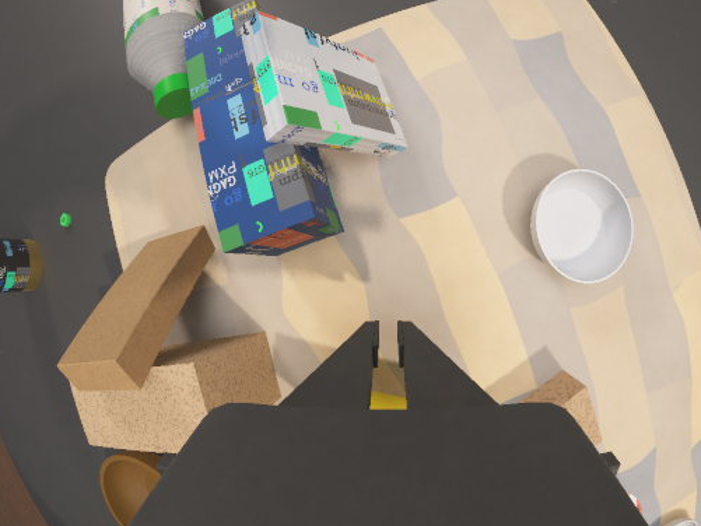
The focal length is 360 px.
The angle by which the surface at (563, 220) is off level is 0°.
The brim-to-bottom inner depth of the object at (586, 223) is 0.8 inches.
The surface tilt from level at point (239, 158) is 0°.
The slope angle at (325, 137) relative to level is 90°.
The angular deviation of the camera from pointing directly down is 10°.
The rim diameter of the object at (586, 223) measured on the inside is 2.3 inches.
